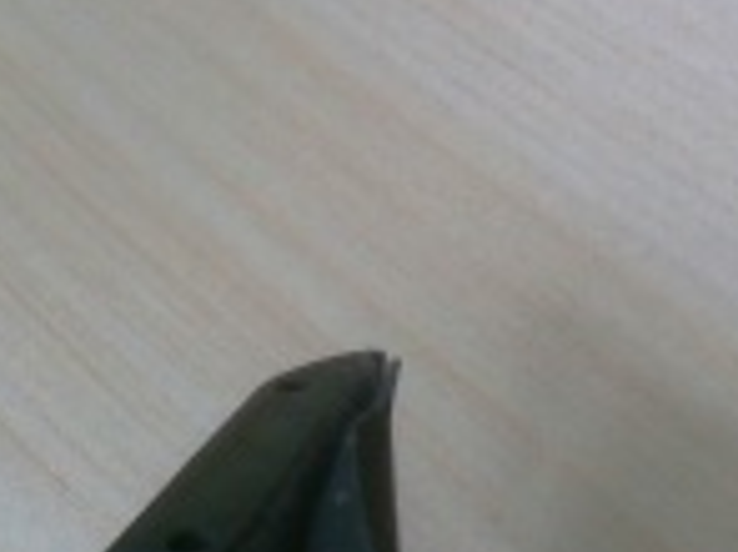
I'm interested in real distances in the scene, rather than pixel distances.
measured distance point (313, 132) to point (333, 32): 0.5 inches
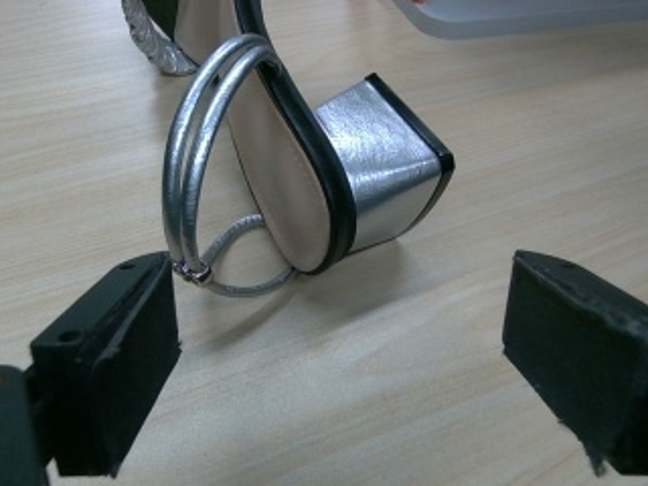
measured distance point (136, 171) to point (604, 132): 10.1 inches
